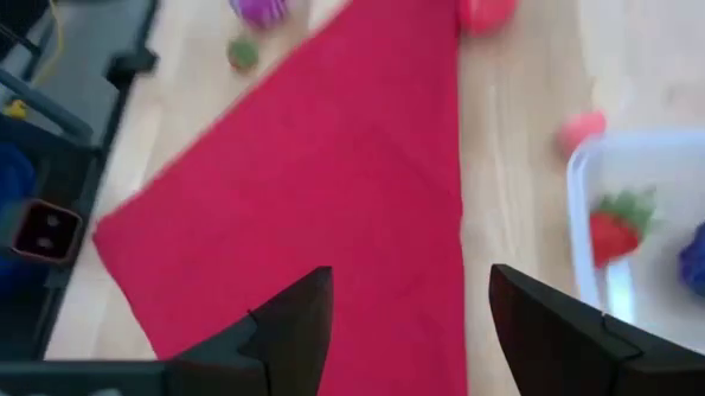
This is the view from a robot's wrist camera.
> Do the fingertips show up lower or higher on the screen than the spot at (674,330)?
Higher.
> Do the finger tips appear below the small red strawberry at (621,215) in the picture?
Yes.
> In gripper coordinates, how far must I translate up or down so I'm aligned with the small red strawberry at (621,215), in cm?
2.1 cm down.
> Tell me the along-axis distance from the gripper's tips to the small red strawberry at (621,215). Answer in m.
0.110 m.
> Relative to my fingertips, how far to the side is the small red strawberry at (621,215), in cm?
13.3 cm right.
